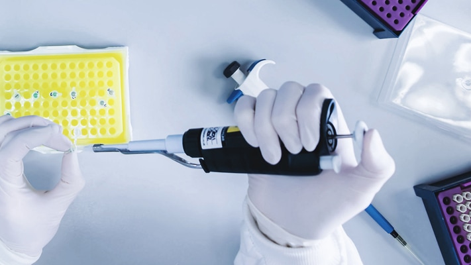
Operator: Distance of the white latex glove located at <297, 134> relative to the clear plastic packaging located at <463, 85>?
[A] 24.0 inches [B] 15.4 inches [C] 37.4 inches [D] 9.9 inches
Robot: D
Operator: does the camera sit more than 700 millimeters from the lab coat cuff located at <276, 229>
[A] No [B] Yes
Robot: A
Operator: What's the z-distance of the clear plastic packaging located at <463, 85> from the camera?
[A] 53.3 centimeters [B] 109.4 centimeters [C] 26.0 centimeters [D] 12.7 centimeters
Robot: A
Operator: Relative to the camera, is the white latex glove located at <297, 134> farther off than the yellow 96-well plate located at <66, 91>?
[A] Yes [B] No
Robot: B
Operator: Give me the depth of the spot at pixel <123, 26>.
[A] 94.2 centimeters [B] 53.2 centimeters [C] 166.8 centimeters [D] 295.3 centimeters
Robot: B
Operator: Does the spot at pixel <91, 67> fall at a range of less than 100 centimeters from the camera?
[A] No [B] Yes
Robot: B
